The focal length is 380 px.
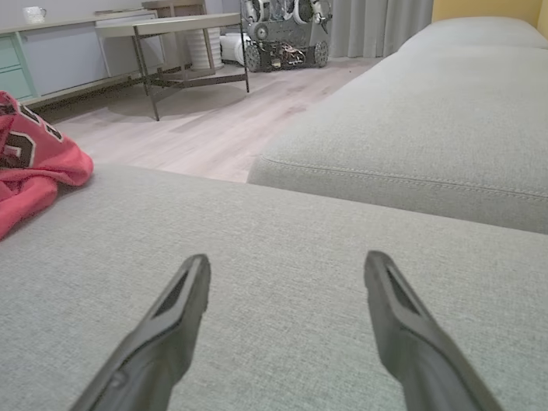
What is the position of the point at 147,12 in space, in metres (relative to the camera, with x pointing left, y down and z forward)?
(0.872, -1.331, 2.741)

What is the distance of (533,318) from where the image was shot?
7.92 inches

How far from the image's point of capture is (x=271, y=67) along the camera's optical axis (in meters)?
3.24

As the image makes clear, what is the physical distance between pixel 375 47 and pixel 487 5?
1271 mm

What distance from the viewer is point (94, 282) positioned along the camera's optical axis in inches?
10.38

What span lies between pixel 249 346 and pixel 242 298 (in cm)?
3.9

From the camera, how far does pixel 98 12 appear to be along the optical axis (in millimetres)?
2724

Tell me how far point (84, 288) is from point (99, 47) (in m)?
2.53

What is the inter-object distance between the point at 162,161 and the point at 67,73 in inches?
44.52

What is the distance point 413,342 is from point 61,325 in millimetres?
224

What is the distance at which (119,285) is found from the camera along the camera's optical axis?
10.14 inches

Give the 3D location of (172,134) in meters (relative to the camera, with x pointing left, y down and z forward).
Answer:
(0.481, -0.338, 1.866)

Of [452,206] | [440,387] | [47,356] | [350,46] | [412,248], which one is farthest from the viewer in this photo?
[350,46]

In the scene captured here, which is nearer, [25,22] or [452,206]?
[452,206]

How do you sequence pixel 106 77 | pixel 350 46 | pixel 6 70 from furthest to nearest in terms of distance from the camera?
1. pixel 350 46
2. pixel 106 77
3. pixel 6 70

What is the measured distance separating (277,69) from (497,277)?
3.24 meters

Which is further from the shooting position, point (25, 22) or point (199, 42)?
point (199, 42)

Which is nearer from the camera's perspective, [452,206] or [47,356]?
[47,356]

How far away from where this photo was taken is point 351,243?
0.28m

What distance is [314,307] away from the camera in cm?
22.1

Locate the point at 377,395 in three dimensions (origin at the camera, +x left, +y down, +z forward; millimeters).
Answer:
(-47, 86, 166)

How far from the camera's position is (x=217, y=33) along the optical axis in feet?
11.11

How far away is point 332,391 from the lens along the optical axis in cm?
17.0
